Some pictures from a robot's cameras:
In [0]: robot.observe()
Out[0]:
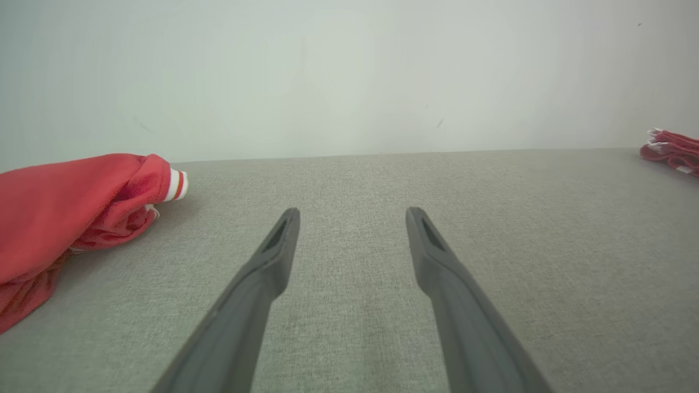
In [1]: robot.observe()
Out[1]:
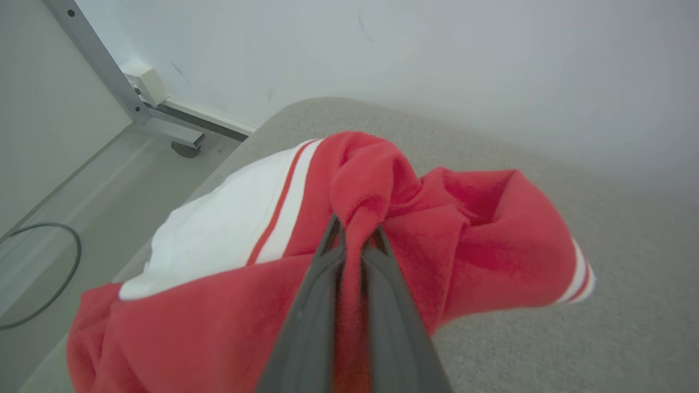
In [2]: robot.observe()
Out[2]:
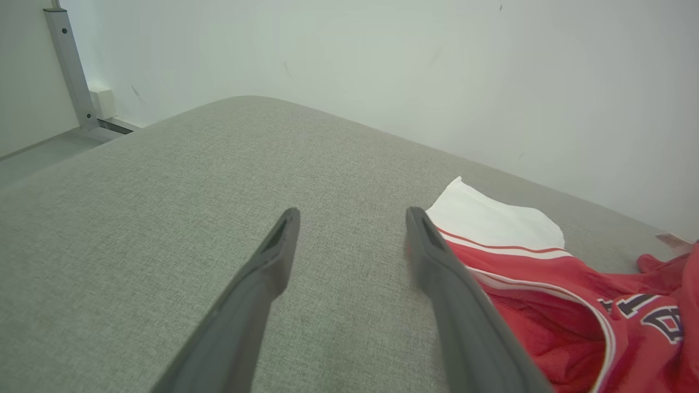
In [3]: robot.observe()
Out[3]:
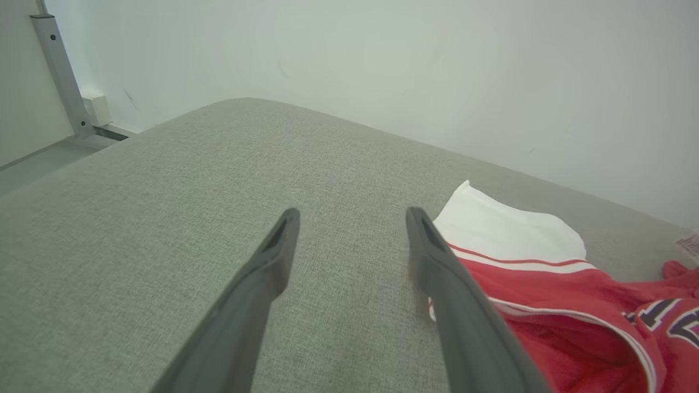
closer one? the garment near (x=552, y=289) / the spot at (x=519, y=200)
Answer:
the garment near (x=552, y=289)
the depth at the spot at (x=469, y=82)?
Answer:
around 52.8 cm
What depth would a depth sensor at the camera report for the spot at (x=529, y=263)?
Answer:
around 22.6 cm
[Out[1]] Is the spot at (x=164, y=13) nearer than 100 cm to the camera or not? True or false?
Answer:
true
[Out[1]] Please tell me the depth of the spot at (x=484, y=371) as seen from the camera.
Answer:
around 15.4 cm
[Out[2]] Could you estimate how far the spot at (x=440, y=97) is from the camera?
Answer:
around 58.0 cm
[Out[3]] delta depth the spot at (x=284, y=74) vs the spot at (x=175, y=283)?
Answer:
around 42.5 cm
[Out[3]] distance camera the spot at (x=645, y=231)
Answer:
around 35.0 cm
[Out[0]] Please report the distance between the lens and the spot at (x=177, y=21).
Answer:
around 41.5 cm
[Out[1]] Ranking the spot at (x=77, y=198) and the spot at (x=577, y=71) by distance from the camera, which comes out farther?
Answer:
the spot at (x=77, y=198)
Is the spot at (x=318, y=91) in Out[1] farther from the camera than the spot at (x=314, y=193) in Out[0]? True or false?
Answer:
true
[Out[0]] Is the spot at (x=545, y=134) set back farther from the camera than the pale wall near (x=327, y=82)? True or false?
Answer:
true
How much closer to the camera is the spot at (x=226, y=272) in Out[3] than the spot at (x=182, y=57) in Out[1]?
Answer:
32.0 cm
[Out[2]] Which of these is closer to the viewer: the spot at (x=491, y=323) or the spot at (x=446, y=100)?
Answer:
the spot at (x=491, y=323)
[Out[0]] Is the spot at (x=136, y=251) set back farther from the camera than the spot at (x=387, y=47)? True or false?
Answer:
false
